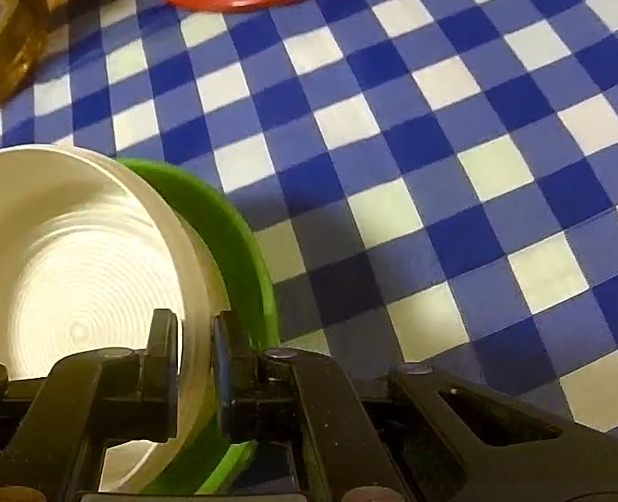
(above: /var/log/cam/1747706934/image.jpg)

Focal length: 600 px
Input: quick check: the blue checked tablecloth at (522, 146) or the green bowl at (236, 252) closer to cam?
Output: The green bowl.
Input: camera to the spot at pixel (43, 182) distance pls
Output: 172 mm.
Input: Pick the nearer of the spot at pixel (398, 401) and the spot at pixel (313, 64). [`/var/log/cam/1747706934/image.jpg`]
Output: The spot at pixel (398, 401).
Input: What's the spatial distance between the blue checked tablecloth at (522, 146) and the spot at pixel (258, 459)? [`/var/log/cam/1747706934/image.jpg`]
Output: 175 mm.
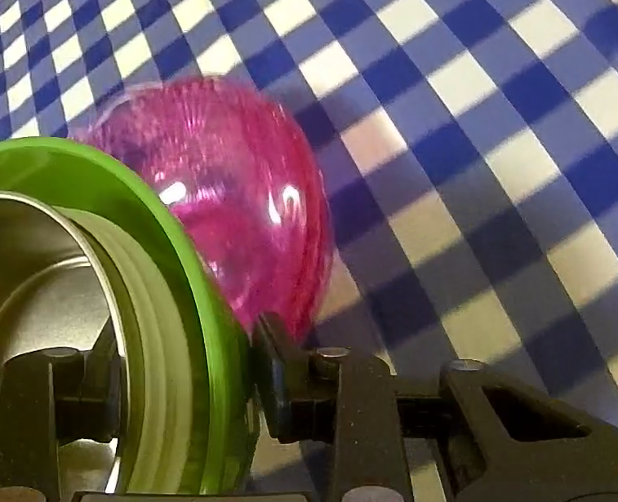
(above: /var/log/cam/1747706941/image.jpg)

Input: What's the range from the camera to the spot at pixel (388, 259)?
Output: 287 mm.
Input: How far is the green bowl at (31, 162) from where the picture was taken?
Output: 145 mm.
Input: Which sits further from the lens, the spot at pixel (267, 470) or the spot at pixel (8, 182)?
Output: The spot at pixel (267, 470).
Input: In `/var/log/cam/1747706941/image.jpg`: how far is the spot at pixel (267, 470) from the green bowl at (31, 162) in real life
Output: 191 mm.
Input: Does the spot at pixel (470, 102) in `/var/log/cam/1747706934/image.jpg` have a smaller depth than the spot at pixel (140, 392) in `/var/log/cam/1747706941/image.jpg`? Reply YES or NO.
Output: NO.
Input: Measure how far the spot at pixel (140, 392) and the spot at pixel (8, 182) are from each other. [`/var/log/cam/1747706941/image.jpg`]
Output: 80 mm.
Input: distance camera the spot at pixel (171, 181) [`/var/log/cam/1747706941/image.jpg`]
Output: 331 mm.
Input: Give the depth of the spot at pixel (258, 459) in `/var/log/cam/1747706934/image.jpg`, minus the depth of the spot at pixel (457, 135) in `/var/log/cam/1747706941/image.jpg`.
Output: -75 mm.
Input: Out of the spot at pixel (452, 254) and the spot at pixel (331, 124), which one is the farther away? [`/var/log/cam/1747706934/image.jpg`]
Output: The spot at pixel (331, 124).
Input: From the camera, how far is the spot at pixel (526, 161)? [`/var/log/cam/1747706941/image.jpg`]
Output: 272 mm.
